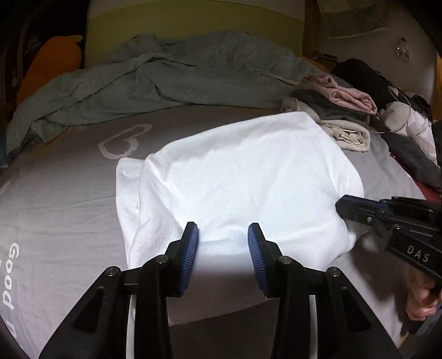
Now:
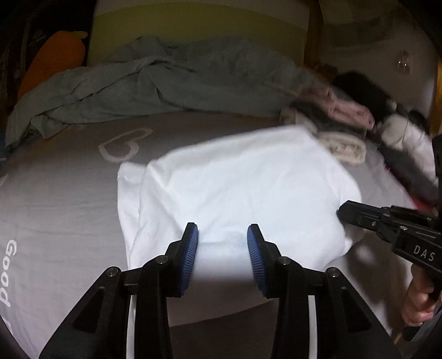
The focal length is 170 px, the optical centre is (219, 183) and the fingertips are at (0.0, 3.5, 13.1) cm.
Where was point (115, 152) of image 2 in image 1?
[115, 149]
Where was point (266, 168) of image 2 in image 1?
[267, 158]
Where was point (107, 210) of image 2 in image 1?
[106, 207]
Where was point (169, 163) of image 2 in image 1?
[168, 156]
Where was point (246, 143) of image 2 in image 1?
[247, 131]
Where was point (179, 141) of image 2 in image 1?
[178, 134]
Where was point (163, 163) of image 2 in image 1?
[161, 157]
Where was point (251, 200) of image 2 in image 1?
[252, 195]
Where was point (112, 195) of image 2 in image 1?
[111, 191]
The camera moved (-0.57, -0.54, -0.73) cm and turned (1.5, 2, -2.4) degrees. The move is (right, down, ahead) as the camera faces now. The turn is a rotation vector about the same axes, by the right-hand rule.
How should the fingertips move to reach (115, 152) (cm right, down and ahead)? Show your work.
In image 1: (115, 149)
Lens distortion: too large to triangulate
Estimated depth ≈ 25.5 cm
Right of the camera ≈ -18.4 cm
Down from the camera ≈ -5.5 cm
Offset = (right, down, depth) - fingertips = (-18.4, -5.5, 25.5) - (0.0, 3.5, 13.1) = (-18.4, -9.0, 12.4) cm
Between the fingers? no
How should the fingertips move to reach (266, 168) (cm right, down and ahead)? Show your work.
In image 1: (267, 158)
Lens distortion: small
Without the rotation = (267, 158) rotated by (-1.5, -2, 2.4) degrees = (261, 165)
Parallax in x = 261 - 266 = -5 px, too small to triangulate
Estimated depth ≈ 16.3 cm
Right of the camera ≈ 4.6 cm
Down from the camera ≈ -1.6 cm
Offset = (right, down, depth) - fingertips = (4.6, -1.6, 16.3) - (0.0, 3.5, 13.1) = (4.6, -5.1, 3.2) cm
Between the fingers? no
